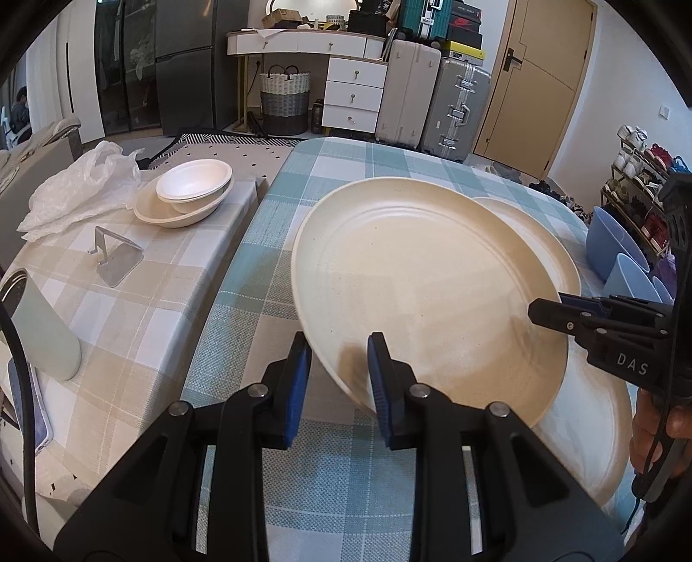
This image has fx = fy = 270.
<question>The point at x=185, y=69 is how far from the camera (meters)?</question>
<answer>1.44</answer>
<question>Estimate depth: the point at x=155, y=398. Give it in meters.</question>
<answer>0.25</answer>
<question>Can you measure the point at x=341, y=74 to the point at x=209, y=157 (meters)?</question>
<answer>1.13</answer>
<question>How far from the camera would you say the point at x=341, y=74 is (meters)?</question>
<answer>1.56</answer>
<question>Measure the straight-line distance from the point at x=185, y=69 to the point at x=408, y=89. Give it in meters.</question>
<answer>1.81</answer>
